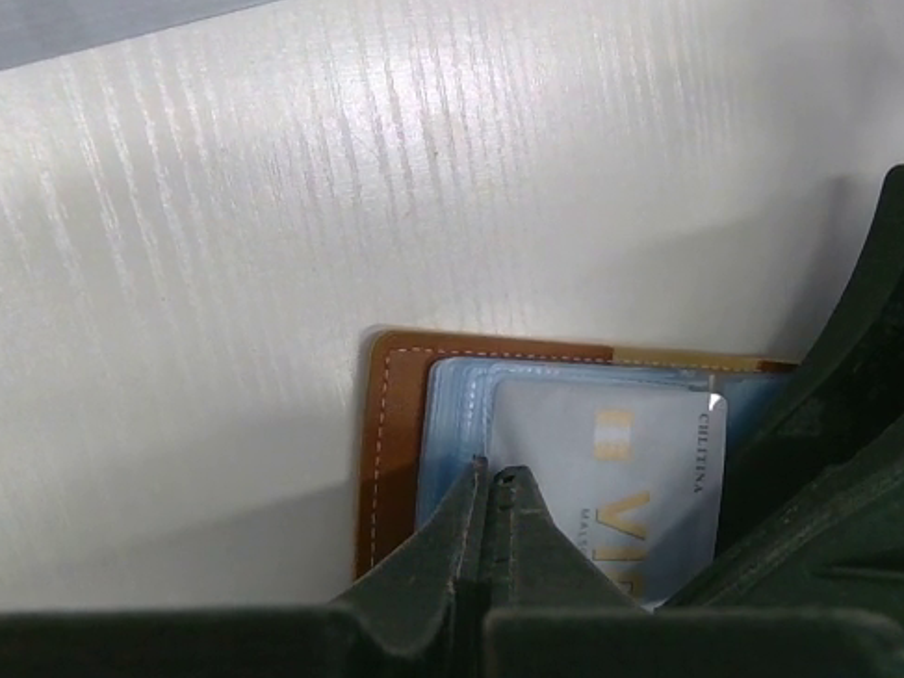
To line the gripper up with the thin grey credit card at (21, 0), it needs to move 7 cm left.
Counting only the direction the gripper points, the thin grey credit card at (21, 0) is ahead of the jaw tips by 3 cm.
